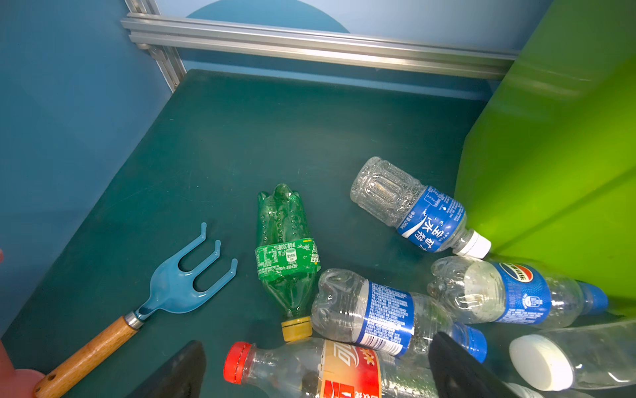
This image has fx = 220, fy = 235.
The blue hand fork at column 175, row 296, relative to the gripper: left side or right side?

Left!

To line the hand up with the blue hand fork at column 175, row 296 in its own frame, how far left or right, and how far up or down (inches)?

6 in left, 4 in down.

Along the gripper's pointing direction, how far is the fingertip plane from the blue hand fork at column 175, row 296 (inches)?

5 in forward.

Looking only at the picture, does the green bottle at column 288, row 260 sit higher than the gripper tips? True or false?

True.

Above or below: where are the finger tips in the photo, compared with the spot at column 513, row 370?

Above.

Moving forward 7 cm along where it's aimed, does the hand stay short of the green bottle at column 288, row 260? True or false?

true

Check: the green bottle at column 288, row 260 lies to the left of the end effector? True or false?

true

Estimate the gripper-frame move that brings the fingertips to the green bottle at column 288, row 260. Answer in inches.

1 in left, 2 in down, 5 in forward.

